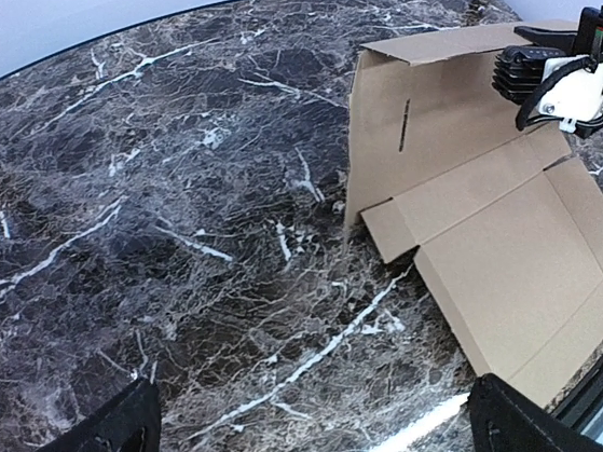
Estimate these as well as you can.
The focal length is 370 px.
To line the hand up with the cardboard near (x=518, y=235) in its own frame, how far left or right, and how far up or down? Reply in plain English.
Move 24.8 cm to the right and 10.7 cm down.
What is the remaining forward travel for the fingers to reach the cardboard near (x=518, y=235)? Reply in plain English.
Approximately 29.3 cm.
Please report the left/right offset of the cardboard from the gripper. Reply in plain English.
About 24.8 cm to the right, I think.
